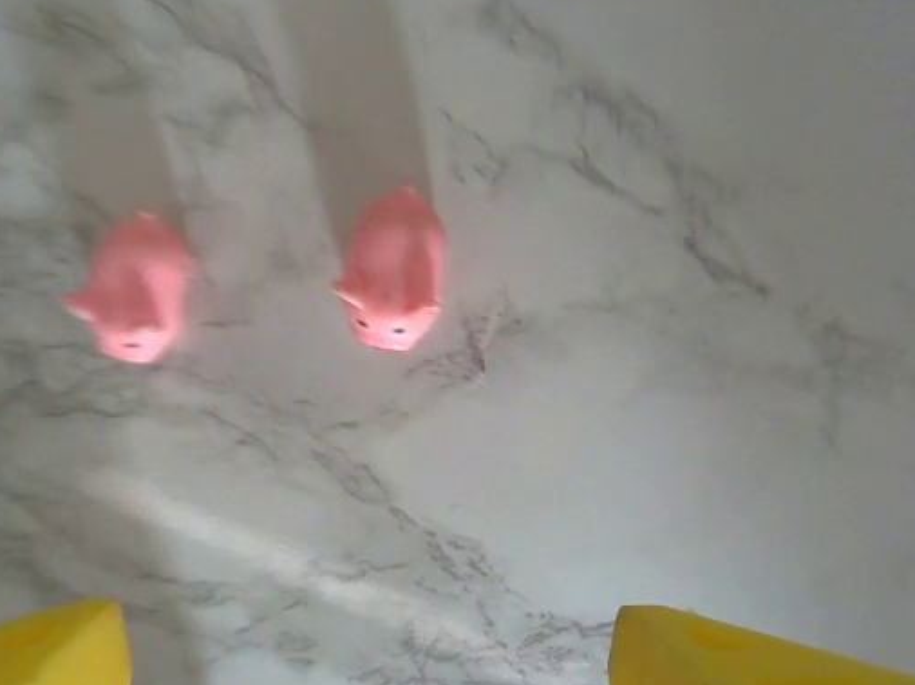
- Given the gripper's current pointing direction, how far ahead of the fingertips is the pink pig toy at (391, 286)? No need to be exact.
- 5 inches in the pointing direction.
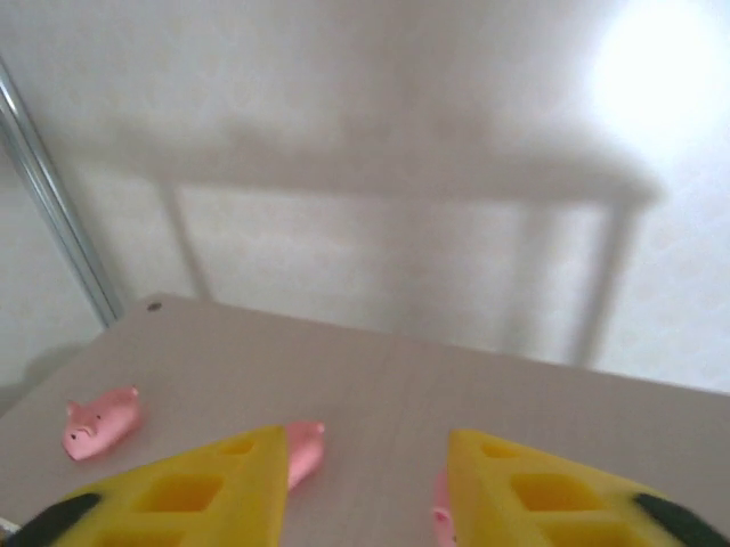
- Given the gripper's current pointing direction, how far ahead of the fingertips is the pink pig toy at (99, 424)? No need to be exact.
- 5 inches in the pointing direction.
